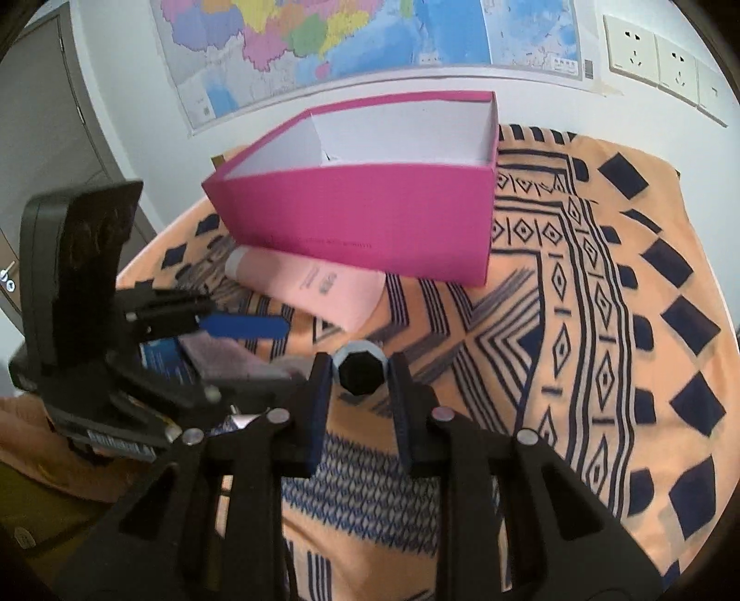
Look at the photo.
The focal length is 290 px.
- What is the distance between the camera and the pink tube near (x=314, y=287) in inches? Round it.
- 9 inches
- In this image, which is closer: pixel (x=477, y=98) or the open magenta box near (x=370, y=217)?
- The open magenta box near (x=370, y=217)
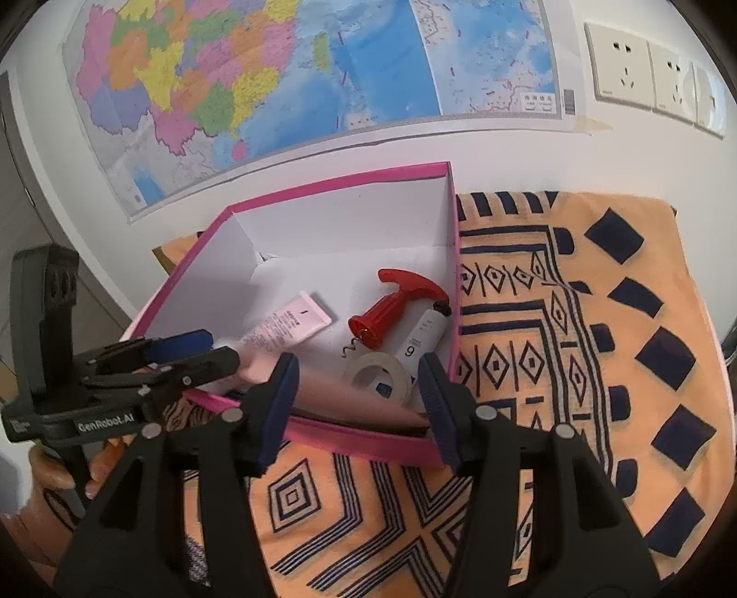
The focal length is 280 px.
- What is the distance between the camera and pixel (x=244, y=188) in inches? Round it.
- 16 inches
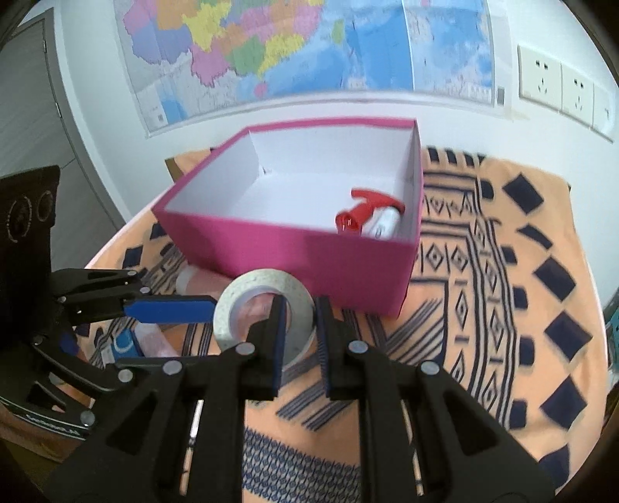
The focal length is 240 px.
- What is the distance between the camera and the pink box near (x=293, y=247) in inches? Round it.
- 7 inches
